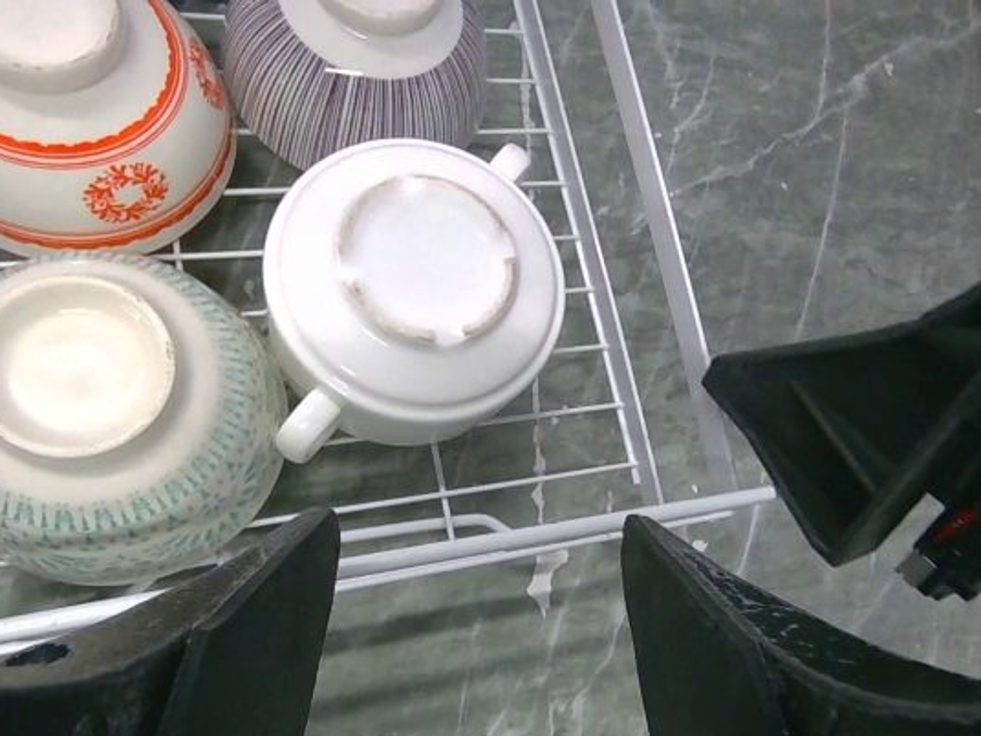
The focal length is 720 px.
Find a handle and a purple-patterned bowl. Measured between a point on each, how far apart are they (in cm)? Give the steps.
Handle: pixel (310, 425), depth ≈ 23.6 cm
Purple-patterned bowl: pixel (326, 74), depth ≈ 25.8 cm
Difference in the image plane ≈ 12.8 cm
Depth difference = 25.8 - 23.6 = 2.2 cm
Total distance = √(difference in the image plane² + depth difference²) = √(12.8² + 2.2²) = 13.0 cm
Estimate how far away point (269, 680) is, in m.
0.11
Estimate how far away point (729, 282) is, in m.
0.40
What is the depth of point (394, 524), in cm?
31.7
